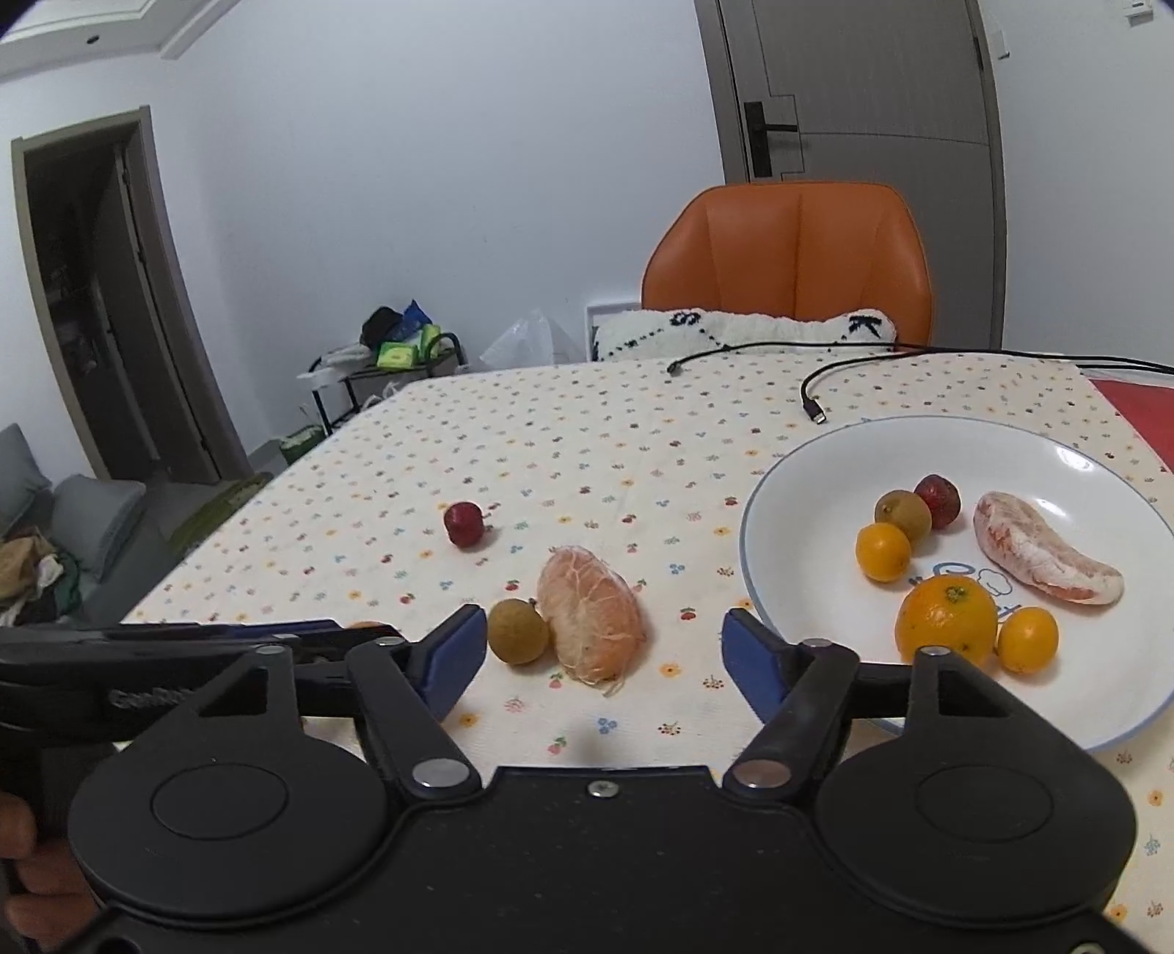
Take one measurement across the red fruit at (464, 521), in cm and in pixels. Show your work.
True size ≈ 2.6 cm
Edges: (457, 502), (473, 547)
Size in pixels = sqrt((473 - 457)^2 + (547 - 502)^2) = 48 px
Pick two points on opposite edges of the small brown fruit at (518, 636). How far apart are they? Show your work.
True size ≈ 2.7 cm
Edges: (515, 598), (522, 666)
Size in pixels = sqrt((522 - 515)^2 + (666 - 598)^2) = 68 px
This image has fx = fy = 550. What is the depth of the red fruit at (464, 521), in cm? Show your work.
Distance from the camera = focal length * true size / size in pixels = 550 * 2.6 / 48 = 29.8 cm
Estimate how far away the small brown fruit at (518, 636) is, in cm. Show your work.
Distance from the camera = focal length * true size / size in pixels = 550 * 2.7 / 68 = 21.8 cm
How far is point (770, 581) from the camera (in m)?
0.188
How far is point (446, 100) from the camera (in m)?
1.431
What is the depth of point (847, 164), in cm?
125.5
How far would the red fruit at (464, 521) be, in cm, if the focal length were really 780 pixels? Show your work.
Distance from the camera = focal length * true size / size in pixels = 780 * 2.6 / 48 = 42.2 cm
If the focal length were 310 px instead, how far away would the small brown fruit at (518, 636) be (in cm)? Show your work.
Distance from the camera = focal length * true size / size in pixels = 310 * 2.7 / 68 = 12.3 cm
